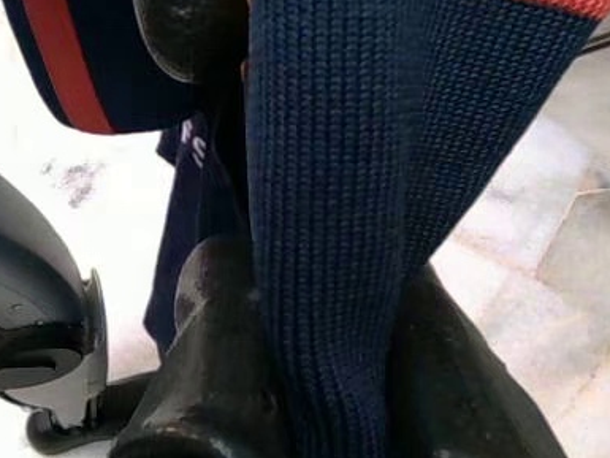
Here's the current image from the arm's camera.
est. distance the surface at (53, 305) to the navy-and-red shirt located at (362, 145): 38.1 cm
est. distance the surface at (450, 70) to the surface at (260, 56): 1.9 cm
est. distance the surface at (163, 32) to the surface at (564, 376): 87.1 cm
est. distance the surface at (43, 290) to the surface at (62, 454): 42.0 cm
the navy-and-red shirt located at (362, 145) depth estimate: 6.0 cm
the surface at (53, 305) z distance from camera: 39.7 cm
